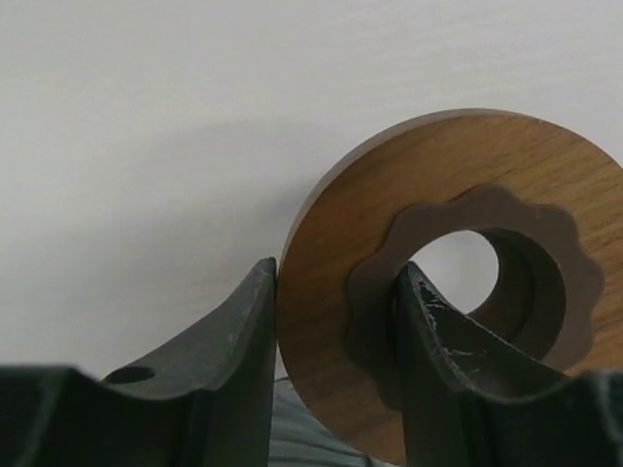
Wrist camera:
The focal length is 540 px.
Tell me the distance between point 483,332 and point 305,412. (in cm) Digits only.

14.2

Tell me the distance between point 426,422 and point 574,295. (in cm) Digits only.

6.1

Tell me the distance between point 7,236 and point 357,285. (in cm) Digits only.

14.5

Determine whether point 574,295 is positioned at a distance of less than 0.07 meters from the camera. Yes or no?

no

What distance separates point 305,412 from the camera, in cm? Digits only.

22.0

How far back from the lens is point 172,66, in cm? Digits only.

18.4

